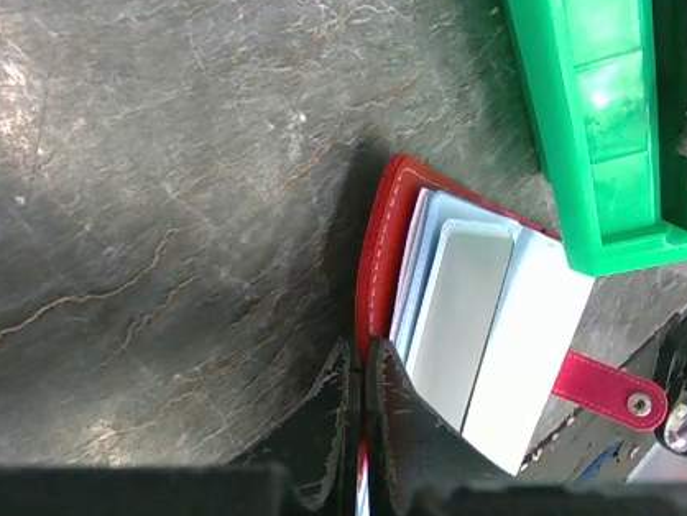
closer to viewer the point at (597, 258) vs the card holder at pixel (375, 245) - The card holder at pixel (375, 245).
